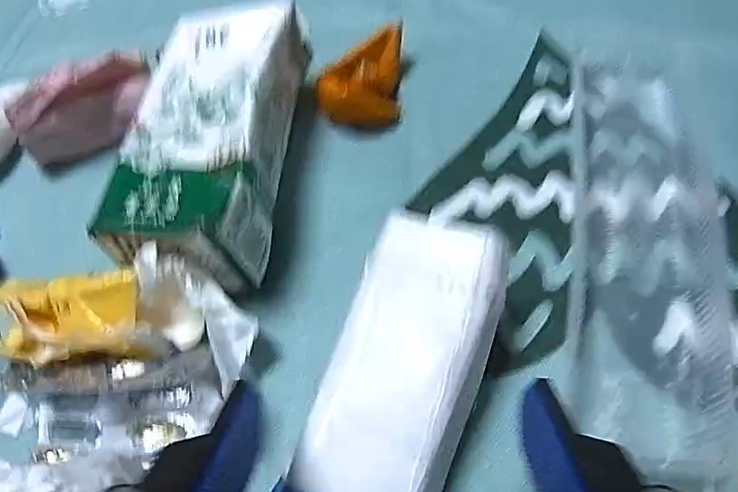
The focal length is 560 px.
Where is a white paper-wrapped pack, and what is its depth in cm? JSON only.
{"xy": [410, 377], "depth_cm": 13.1}
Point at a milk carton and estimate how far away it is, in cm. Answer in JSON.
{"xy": [209, 142], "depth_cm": 16.3}
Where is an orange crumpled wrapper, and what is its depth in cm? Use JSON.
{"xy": [364, 83], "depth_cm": 20.5}
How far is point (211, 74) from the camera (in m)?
0.18
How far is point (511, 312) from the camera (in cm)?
16.8
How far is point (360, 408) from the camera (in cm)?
12.7
